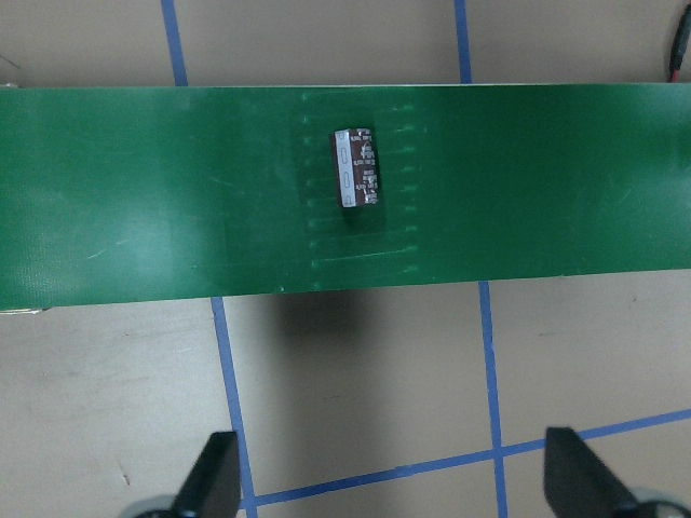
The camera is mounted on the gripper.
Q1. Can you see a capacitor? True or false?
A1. True

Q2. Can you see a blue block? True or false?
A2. False

